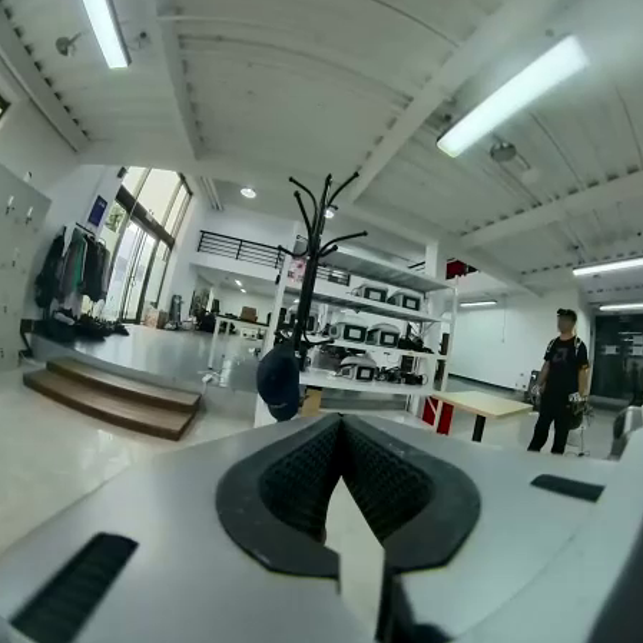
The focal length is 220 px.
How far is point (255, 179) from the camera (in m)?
2.15
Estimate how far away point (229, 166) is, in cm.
205.2
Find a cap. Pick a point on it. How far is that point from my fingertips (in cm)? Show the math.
Where the fingertips would meet: pixel (349, 410), depth ≈ 11.0 cm
Cap: pixel (278, 375), depth ≈ 62.2 cm
Ahead = object depth − fingertip depth = 62.2 − 11.0 = 51.2 cm
Right of the fingertips ≈ -17.7 cm
Down from the fingertips ≈ 14.2 cm
Distance = √(ahead² + right² + down²) = √(51.2² + (-17.7)² + 14.2²) = 56.0 cm
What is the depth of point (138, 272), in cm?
404.1
